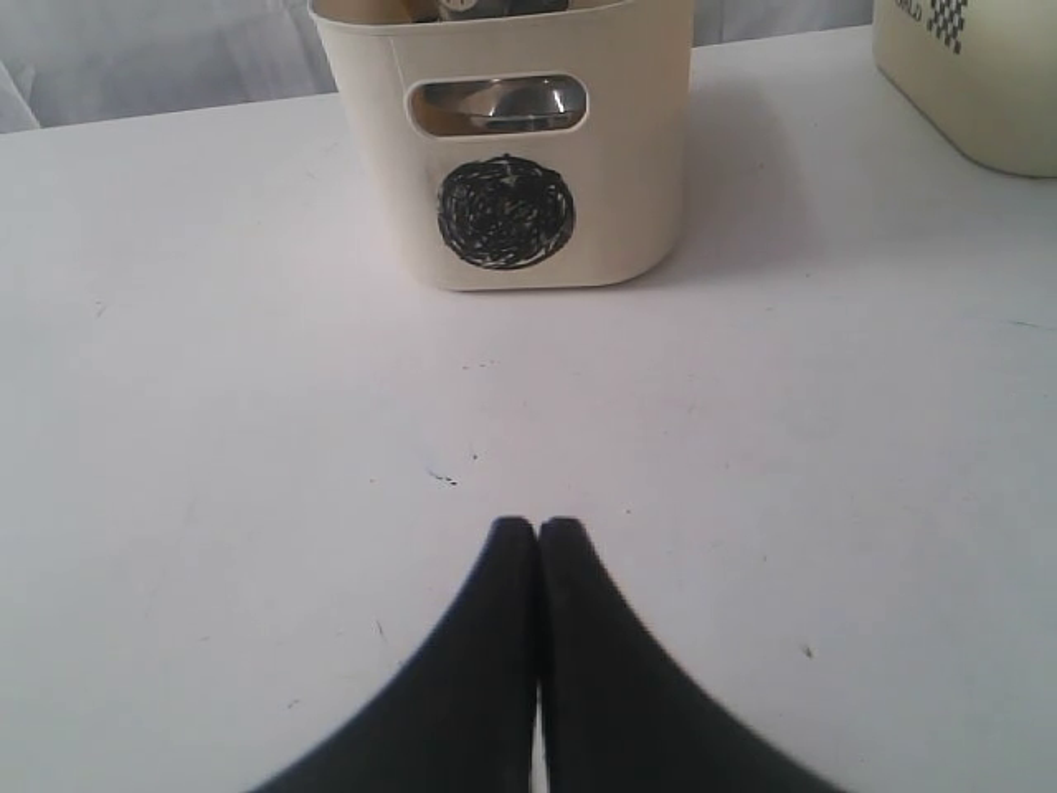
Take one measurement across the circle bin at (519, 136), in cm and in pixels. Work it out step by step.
Physical size ≈ 15.4 cm
Edge pixels: (360, 145), (682, 145)
Size in pixels = 682 - 360 = 322 px
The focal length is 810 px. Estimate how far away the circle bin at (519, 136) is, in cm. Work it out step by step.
Distance = focal length · physical size / size in pixels = 810 · 15.4 / 322 = 38.7 cm
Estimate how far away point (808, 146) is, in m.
0.52
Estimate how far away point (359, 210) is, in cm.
52.4
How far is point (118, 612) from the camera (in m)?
0.30
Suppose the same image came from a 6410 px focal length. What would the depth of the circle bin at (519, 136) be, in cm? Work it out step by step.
Distance = focal length · physical size / size in pixels = 6410 · 15.4 / 322 = 306.6 cm
